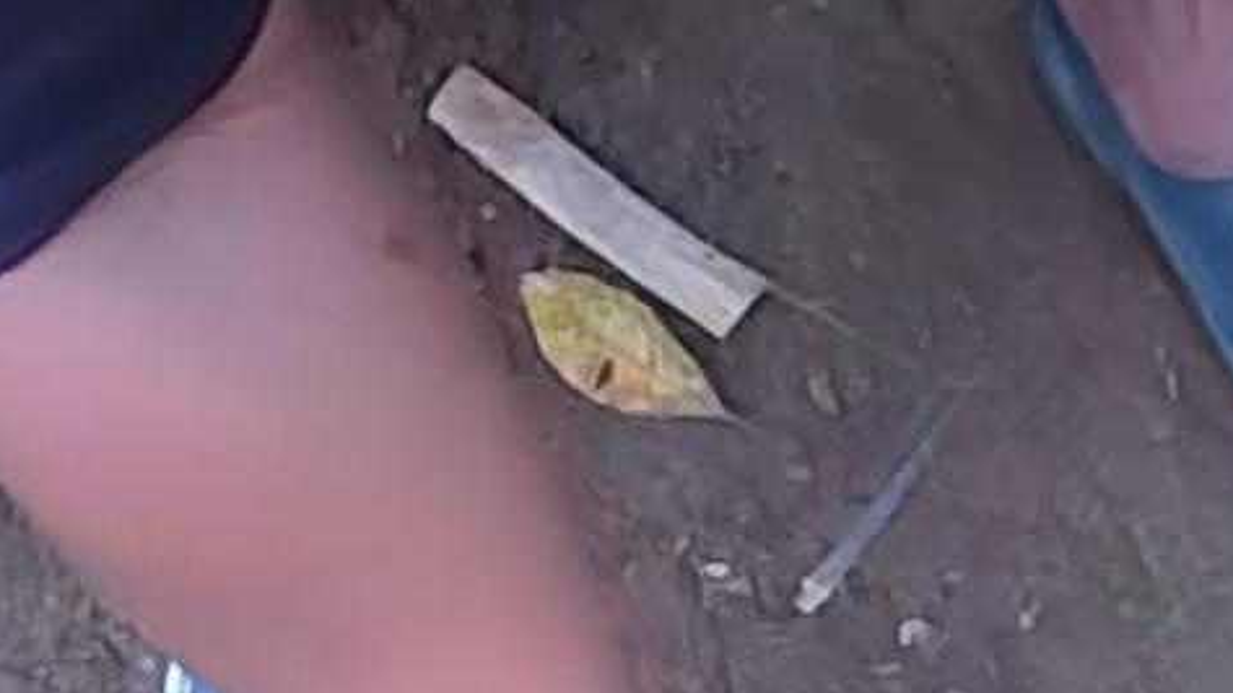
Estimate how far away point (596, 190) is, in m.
0.714
